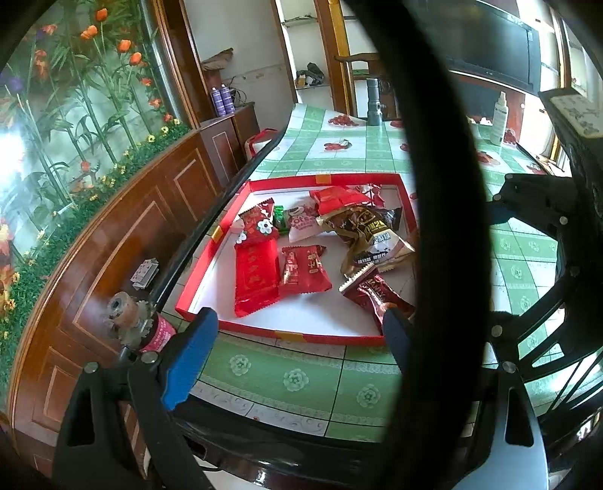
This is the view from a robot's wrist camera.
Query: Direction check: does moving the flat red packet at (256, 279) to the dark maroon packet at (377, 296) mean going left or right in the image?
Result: right
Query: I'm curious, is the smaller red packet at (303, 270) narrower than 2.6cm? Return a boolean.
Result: false
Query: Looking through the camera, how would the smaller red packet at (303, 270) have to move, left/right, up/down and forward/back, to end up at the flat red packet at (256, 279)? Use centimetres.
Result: 5.1 to the left, then 1.1 down, then 0.6 forward
